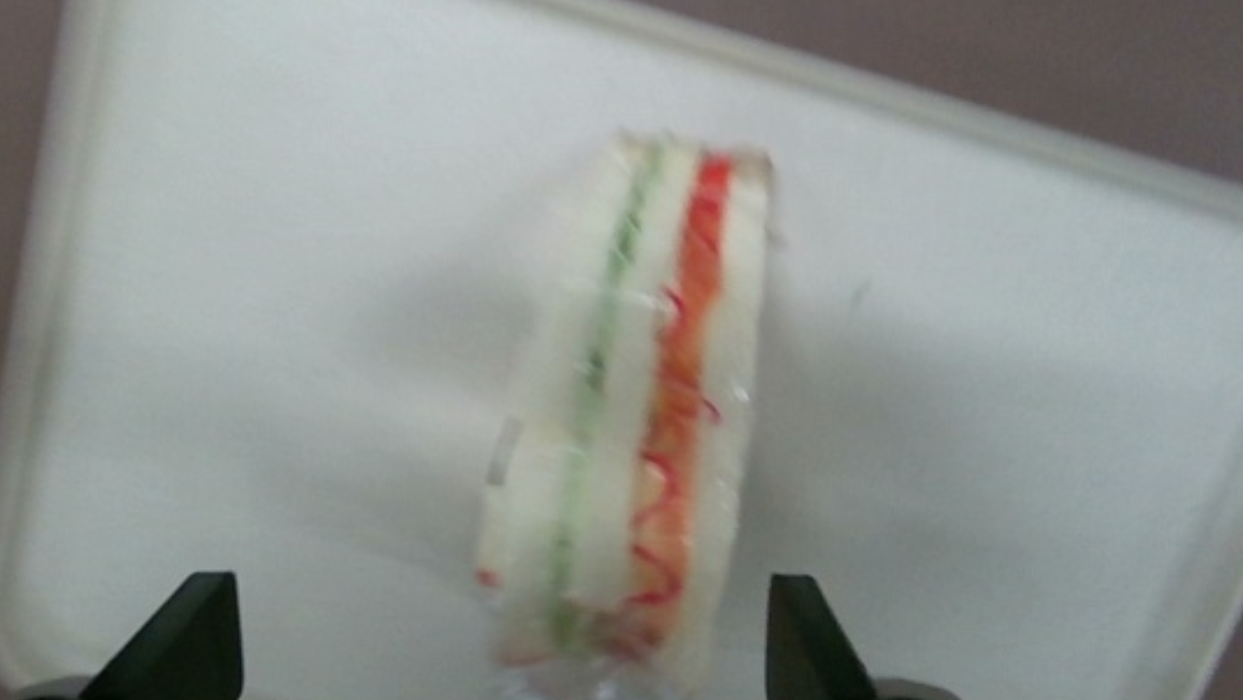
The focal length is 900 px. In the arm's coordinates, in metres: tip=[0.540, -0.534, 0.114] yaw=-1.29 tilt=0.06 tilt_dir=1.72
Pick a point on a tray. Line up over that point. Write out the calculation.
Tray: at (1039, 368)
Going straight down, the gripper lands at: (539, 481)
Offset right in the picture ≈ 0.145 m
Offset up in the picture ≈ 0.013 m
Picture right, in the arm's axes = (cos(yaw), sin(yaw)) = (cos(-1.29), sin(-1.29)) = (0.277, -0.961)
Picture up, in the arm's axes = (-sin(yaw), cos(yaw)) = (0.961, 0.277)
Move = offset right * picture right + offset up * picture up = 0.145 * (0.277, -0.961) + 0.013 * (0.961, 0.277) = (0.053, -0.136) m
New position = tip + move = (0.540, -0.534) + (0.053, -0.136) = (0.593, -0.670) m
Distance to move = sqrt(0.053^2 + (-0.136)^2) = 0.146 m
Already lined up (within 0.02 m)? 0.146 >= 0.02, so no
